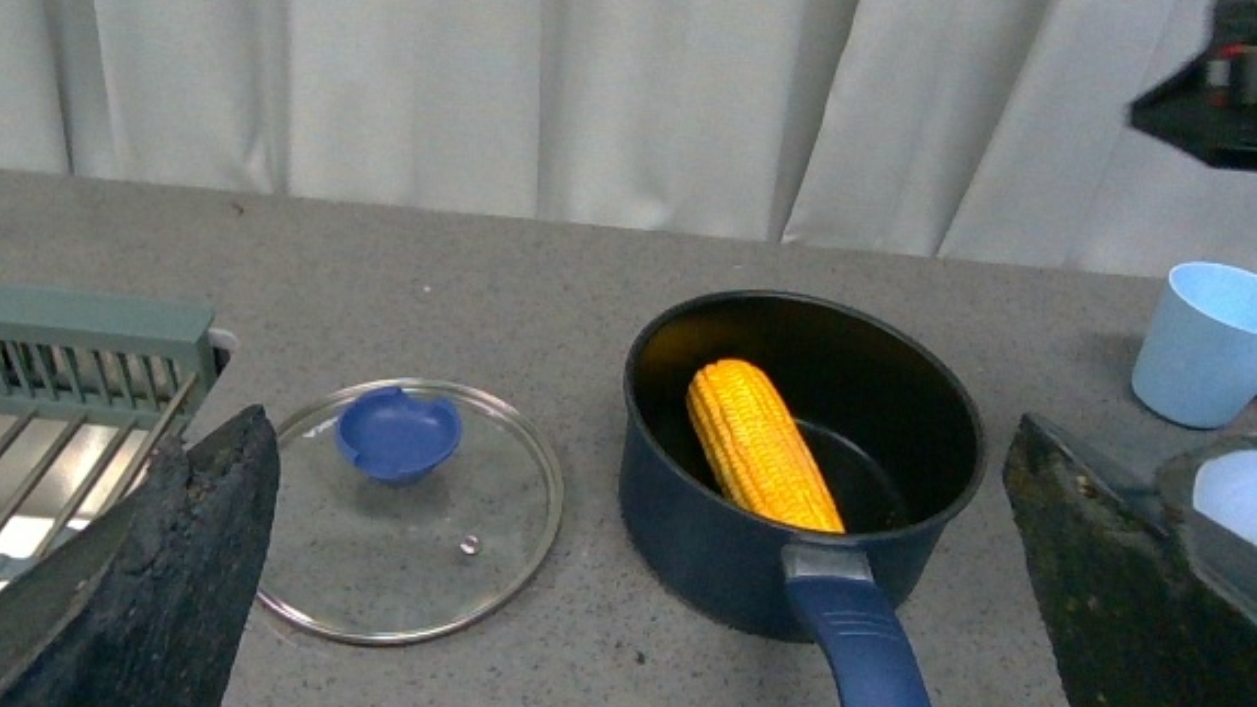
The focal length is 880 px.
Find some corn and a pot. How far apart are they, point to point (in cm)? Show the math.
Corn: pixel (762, 462), depth ≈ 42.7 cm
Pot: pixel (889, 424), depth ≈ 47.6 cm
Gap across the image ≈ 8.2 cm
Depth gap = 47.6 - 42.7 = 4.9 cm
Distance = √(gap across the image² + depth gap²) = √(8.2² + 4.9²) = 9.6 cm
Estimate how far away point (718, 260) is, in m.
0.683
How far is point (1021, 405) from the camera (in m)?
0.566
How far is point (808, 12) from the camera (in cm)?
61.0
